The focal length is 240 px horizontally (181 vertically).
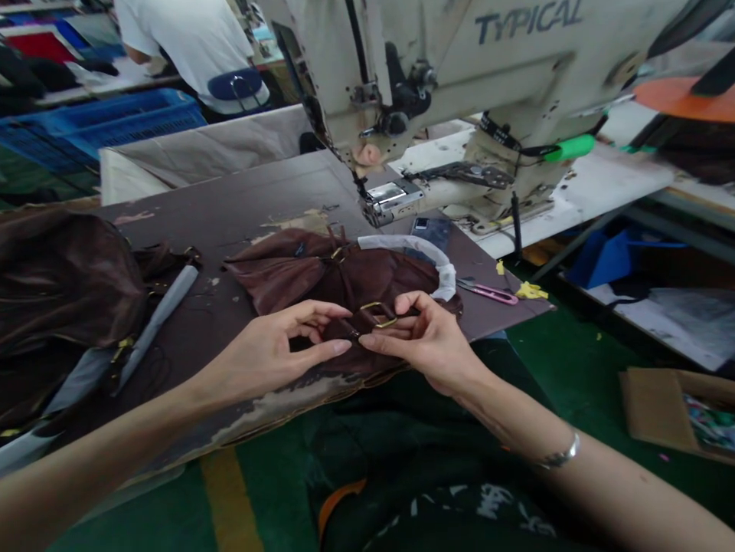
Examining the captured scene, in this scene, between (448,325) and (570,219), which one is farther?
(570,219)

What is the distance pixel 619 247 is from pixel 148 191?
167.5 centimetres

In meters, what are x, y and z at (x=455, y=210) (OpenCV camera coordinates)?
(0.198, -0.193, 0.521)

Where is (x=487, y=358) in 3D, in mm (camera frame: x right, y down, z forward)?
(248, 226, 475)

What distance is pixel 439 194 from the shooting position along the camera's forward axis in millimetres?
385

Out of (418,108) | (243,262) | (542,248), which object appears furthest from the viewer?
(542,248)

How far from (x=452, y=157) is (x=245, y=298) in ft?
2.37

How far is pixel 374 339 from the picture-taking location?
222 millimetres

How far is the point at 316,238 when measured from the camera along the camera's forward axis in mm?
430

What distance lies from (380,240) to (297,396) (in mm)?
317

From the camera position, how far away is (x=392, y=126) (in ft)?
0.77

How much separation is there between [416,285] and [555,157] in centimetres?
33.0

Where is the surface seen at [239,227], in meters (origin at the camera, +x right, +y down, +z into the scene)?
(-0.289, -0.145, 0.576)

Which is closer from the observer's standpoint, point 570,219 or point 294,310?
point 294,310

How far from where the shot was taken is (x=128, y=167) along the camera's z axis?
0.98 meters

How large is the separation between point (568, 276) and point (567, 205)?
627 millimetres

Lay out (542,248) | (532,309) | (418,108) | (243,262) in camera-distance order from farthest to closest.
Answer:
1. (542,248)
2. (243,262)
3. (532,309)
4. (418,108)

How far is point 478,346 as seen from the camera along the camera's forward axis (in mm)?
512

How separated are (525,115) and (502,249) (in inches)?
10.75

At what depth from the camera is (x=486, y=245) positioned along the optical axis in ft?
1.52

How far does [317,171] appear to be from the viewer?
0.68 meters

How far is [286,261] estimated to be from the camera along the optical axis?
15.36 inches

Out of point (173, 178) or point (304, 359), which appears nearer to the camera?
point (304, 359)
